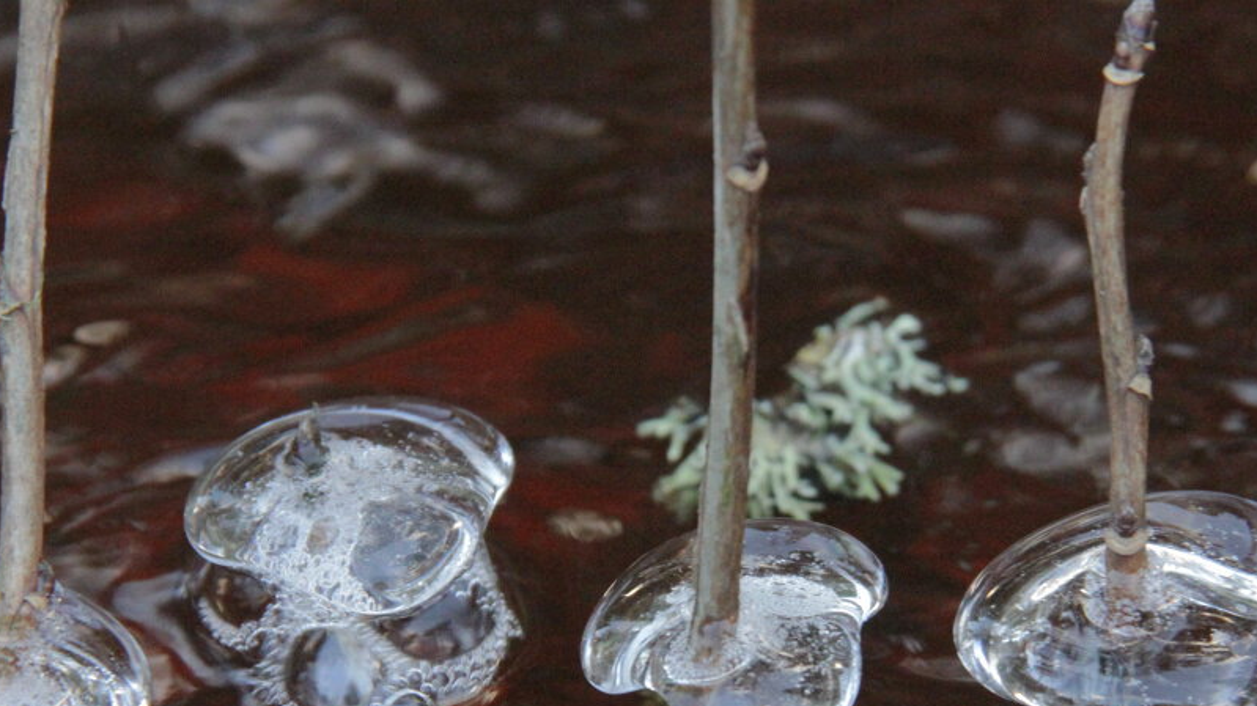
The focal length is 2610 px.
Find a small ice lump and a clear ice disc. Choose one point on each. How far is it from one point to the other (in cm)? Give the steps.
Small ice lump: at (766, 642), depth ~ 32.4 cm
Clear ice disc: at (1150, 629), depth ~ 32.9 cm
Difference across the image ~ 4.9 cm
Depth difference = 32.9 - 32.4 = 0.5 cm
Total distance = sqrt(difference across the image**2 + depth difference**2) = sqrt(4.9**2 + 0.5**2) = 4.9 cm
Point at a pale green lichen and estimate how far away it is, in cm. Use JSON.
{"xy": [817, 422], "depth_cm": 43.9}
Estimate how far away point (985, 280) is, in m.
0.478
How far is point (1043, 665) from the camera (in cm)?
32.8
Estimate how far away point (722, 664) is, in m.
0.318
